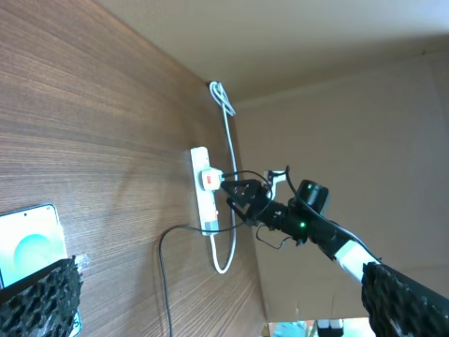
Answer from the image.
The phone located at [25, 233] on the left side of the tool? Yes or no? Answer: Yes.
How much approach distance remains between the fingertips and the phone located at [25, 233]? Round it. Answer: ~16cm.
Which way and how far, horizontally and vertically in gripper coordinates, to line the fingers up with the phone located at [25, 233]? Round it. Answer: Left 20cm, down 11cm.
